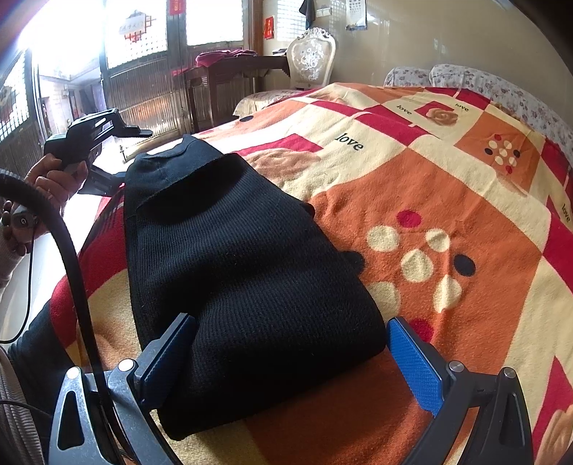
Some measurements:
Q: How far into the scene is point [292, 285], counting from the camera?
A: Point [292, 285] sits about 10.8cm away.
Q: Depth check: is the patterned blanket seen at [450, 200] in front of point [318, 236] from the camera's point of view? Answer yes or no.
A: No.
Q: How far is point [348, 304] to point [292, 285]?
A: 3.0cm
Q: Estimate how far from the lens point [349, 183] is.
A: Around 25.2cm.
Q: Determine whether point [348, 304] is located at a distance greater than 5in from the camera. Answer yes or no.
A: No.
